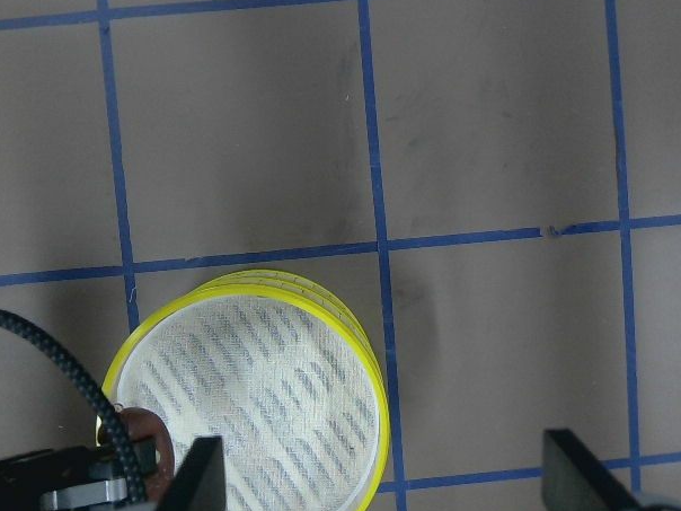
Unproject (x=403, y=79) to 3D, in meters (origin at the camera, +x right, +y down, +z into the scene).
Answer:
(0.060, -0.168, 0.494)

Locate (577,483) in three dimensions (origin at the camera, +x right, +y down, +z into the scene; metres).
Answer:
(0.057, 0.054, 0.124)

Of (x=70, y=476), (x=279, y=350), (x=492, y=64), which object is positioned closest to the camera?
(x=70, y=476)

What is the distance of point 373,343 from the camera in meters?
0.512

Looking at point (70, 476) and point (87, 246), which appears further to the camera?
point (87, 246)

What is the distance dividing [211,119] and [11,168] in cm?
19.5

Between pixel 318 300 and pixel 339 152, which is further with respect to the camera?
pixel 339 152

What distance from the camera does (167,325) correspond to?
1.334 feet

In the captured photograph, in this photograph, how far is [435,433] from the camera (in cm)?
51.9

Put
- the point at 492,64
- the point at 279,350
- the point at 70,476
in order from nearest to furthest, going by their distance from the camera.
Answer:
the point at 70,476
the point at 279,350
the point at 492,64

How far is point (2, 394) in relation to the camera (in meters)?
0.508

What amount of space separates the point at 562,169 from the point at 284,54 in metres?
0.288

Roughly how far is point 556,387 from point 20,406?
0.527 metres

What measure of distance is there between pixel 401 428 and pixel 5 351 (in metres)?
0.393

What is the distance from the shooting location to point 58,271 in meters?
0.501

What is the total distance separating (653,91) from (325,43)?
321mm

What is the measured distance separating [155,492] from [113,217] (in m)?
0.265

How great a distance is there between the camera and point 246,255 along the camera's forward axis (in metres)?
0.503

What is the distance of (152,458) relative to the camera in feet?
1.125

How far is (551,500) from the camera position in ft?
0.460

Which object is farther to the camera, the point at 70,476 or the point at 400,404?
the point at 400,404

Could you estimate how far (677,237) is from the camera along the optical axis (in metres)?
0.509

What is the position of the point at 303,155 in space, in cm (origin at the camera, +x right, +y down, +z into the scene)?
(-3.5, -9.6, 49.7)
